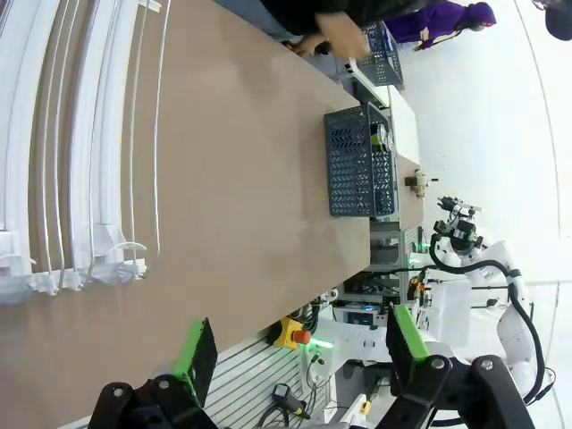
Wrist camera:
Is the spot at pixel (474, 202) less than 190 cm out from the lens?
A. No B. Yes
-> A
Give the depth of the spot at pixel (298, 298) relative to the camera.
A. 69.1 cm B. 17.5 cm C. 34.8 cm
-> A
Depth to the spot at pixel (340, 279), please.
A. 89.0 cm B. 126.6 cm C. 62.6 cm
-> A
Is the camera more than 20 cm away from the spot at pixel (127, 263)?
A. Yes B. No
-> A
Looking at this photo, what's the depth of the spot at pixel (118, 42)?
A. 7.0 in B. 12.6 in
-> B
